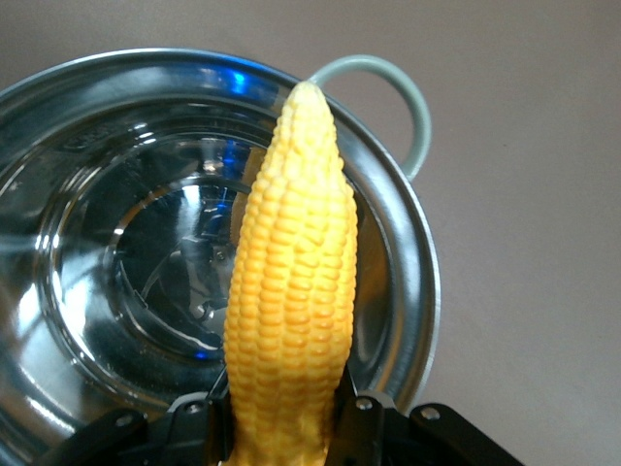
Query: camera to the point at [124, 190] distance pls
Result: About 0.221 m
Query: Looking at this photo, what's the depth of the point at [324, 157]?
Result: About 0.123 m
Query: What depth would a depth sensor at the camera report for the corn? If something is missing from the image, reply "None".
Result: About 0.116 m
